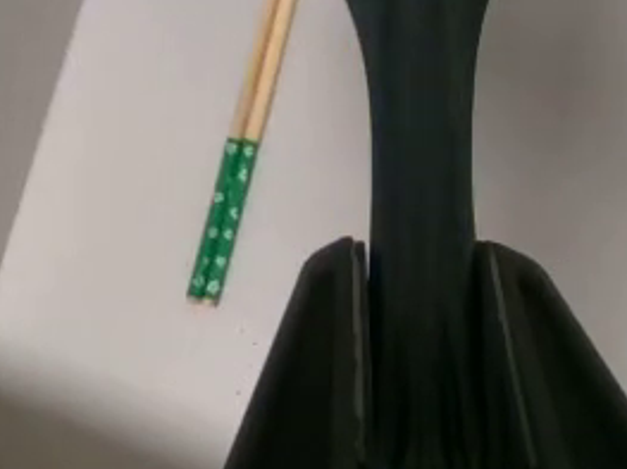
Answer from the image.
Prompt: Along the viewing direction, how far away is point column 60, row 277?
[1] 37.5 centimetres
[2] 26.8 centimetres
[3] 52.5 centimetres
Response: 1

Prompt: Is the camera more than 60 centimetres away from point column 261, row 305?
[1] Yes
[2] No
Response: 2

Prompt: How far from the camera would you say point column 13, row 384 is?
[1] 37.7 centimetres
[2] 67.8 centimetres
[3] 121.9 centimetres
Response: 1

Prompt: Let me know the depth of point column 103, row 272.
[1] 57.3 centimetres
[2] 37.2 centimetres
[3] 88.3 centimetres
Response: 2

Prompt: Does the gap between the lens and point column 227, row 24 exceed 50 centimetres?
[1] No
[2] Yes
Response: 1

